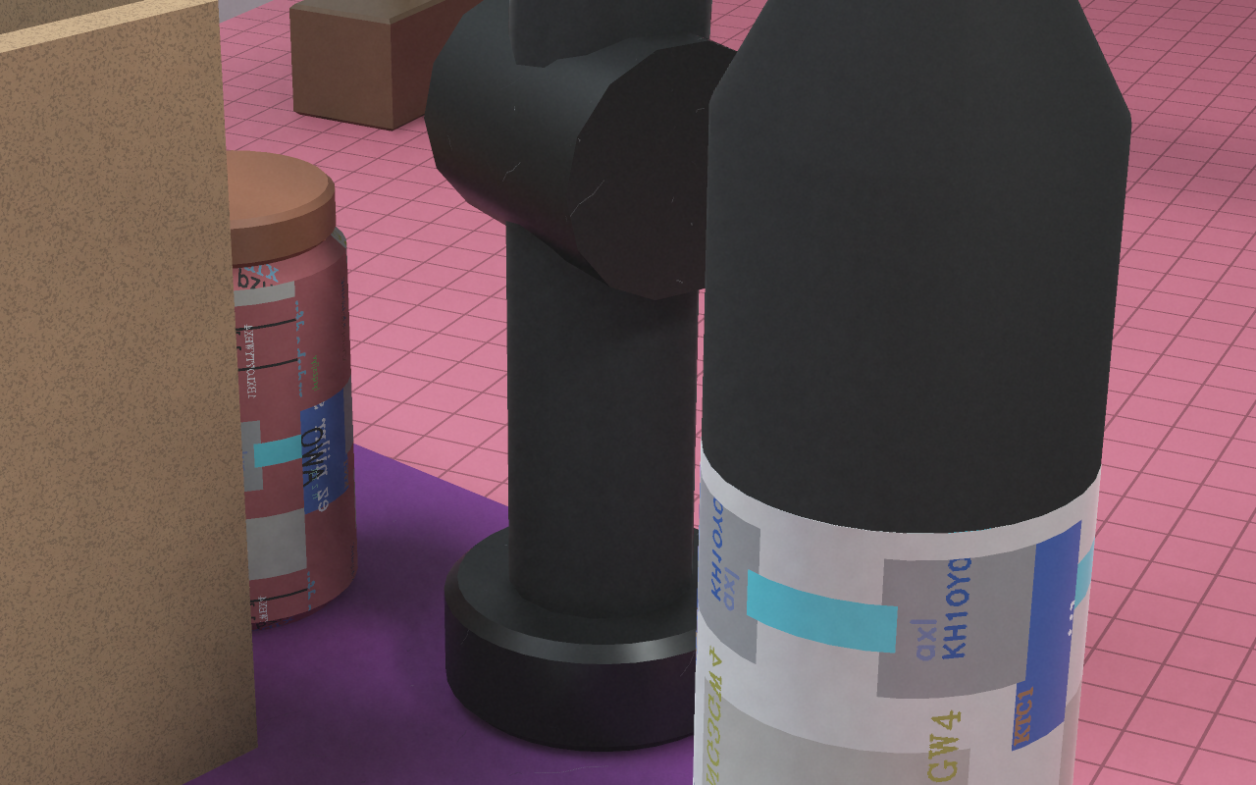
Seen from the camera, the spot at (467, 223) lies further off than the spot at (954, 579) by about 616 millimetres.
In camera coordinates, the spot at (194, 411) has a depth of 704 millimetres.
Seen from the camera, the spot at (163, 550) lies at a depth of 710 millimetres.
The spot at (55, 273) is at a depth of 656 millimetres.
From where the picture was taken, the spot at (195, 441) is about 707 millimetres away.
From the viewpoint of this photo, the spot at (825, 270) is 527 millimetres away.
